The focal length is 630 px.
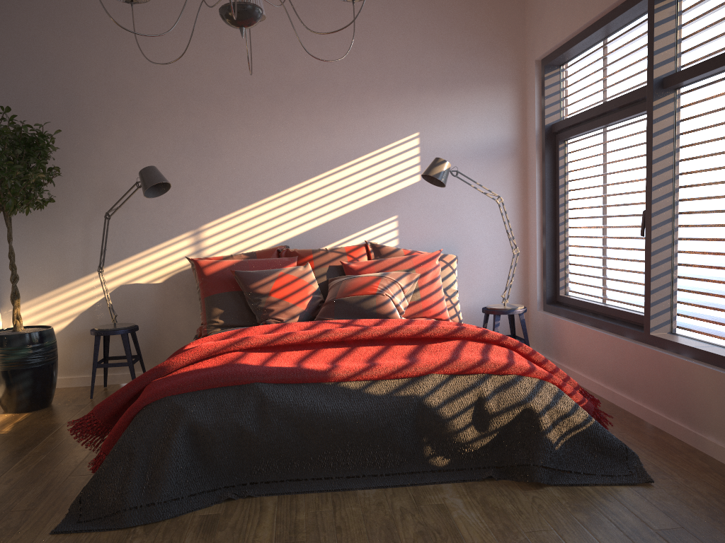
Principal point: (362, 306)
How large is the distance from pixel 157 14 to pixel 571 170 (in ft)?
10.8

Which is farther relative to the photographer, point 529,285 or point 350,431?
point 529,285

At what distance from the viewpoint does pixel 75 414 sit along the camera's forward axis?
4.11m

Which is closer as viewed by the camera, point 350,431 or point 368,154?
point 350,431

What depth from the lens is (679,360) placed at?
316 centimetres

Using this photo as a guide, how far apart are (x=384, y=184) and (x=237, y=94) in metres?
1.31

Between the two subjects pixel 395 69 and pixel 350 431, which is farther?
pixel 395 69

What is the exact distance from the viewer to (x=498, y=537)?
2265 millimetres

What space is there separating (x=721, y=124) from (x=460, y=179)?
184 cm

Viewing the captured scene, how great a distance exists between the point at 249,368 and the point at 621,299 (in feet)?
8.24

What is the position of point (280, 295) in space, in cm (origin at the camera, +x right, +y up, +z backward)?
(-54, 7, -414)

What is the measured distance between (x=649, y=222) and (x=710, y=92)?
71 cm

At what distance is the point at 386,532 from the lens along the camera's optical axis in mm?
2338

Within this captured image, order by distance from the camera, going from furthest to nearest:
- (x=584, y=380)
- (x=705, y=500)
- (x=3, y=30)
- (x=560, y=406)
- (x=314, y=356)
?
(x=3, y=30), (x=584, y=380), (x=314, y=356), (x=560, y=406), (x=705, y=500)

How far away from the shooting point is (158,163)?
188 inches

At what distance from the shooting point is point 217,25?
4.70 metres

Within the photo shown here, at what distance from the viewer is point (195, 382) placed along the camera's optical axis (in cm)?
279

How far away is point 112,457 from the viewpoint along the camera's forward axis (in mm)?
2617

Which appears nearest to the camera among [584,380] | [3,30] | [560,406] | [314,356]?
[560,406]

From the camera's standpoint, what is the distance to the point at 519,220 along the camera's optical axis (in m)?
5.12

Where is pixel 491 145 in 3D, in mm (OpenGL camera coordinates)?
(1035, 1288, -5020)

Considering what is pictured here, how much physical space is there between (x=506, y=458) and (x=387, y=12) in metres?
3.60

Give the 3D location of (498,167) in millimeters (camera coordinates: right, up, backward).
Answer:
(1092, 1119, -5049)
